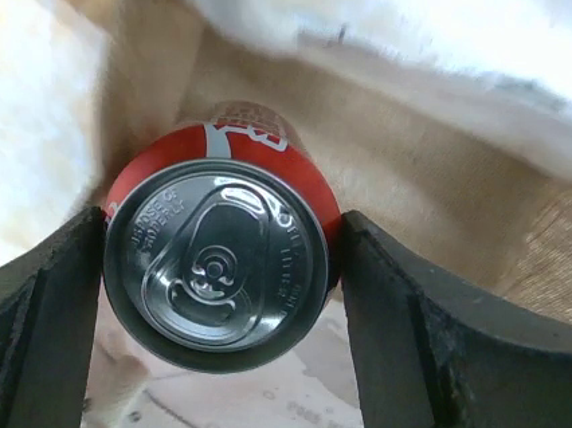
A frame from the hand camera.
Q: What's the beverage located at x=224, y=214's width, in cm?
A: 6.3 cm
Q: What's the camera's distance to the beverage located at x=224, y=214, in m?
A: It's about 0.129 m away.
